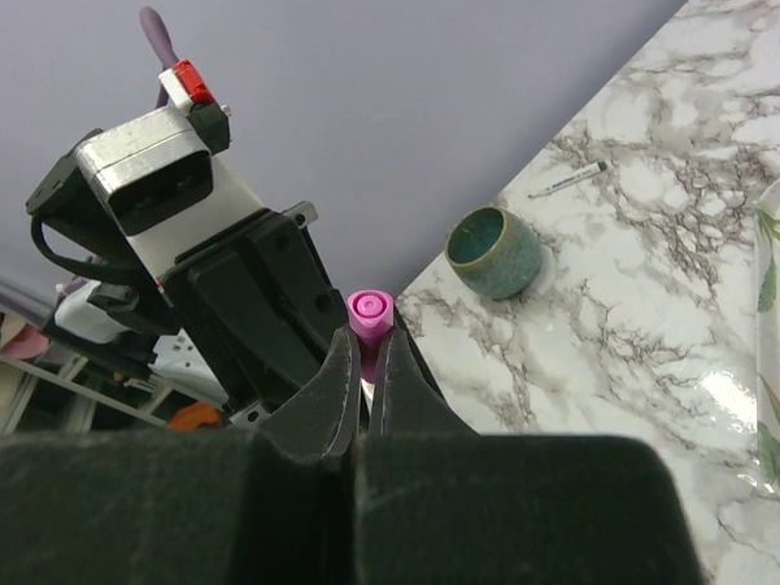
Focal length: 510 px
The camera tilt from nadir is 58°.
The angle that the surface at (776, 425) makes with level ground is 5°.
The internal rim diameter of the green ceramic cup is 8.4 cm.
